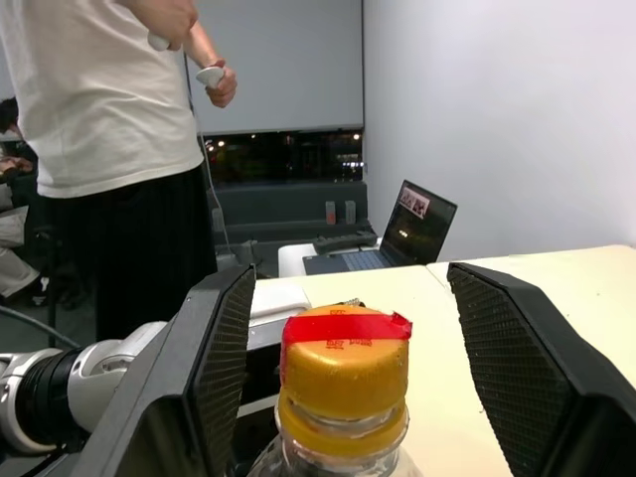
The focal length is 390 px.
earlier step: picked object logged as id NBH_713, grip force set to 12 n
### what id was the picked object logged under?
it was logged as NBH_713.

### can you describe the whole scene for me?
it's an indoor room with a pale table, an open laptop and plain light walls, and a dark window at the back. someone in a white t-shirt and dark bottoms stands on the left holding white things in their hands, and another person is partly visible at the far left edge. up close, a bottle sits between two black gripper jaws.

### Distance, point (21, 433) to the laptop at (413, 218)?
78.9 centimeters

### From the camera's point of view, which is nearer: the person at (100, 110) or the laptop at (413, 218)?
The person

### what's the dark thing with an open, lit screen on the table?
a laptop

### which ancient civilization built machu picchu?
the inca

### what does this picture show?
a robot gripper's two dark, ridged jaws are on either side of a clear bottle with a yellow cap, with a table, a laptop and a standing person behind.

